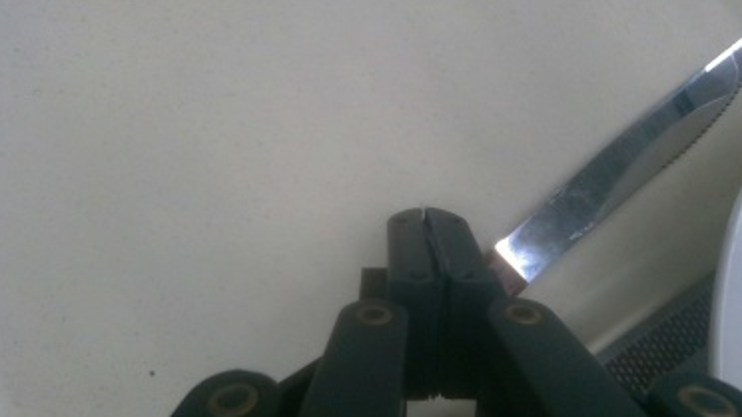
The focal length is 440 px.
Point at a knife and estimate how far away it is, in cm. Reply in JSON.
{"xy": [621, 170], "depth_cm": 12.9}
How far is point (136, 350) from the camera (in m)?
0.12
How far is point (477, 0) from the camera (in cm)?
13.4
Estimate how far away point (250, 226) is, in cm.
12.4
